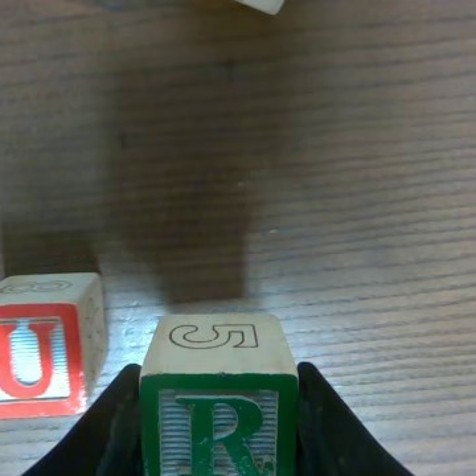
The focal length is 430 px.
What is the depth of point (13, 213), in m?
0.129
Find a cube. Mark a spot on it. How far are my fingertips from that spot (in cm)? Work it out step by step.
Where the fingertips would meet: at (205, 390), depth ≈ 9.5 cm
Cube: at (220, 370), depth ≈ 7.7 cm
Ahead = object depth − fingertip depth = 7.7 − 9.5 = -1.8 cm
Right of the fingertips ≈ 0.3 cm
Down from the fingertips ≈ -1.0 cm
Distance = √(ahead² + right² + down²) = √((-1.8)² + 0.3² + (-1.0)²) = 2.1 cm
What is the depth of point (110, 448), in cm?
6.5
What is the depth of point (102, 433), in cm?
6.7
